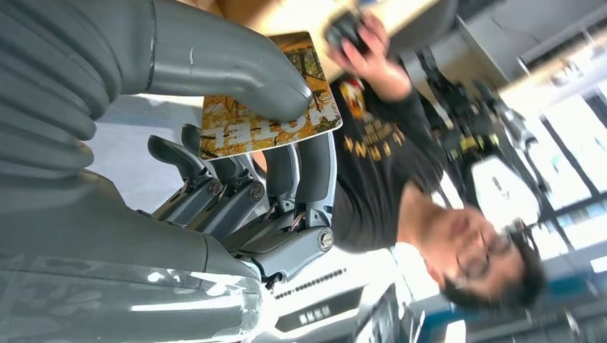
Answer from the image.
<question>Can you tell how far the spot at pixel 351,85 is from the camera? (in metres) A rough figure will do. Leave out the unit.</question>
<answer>0.74</answer>
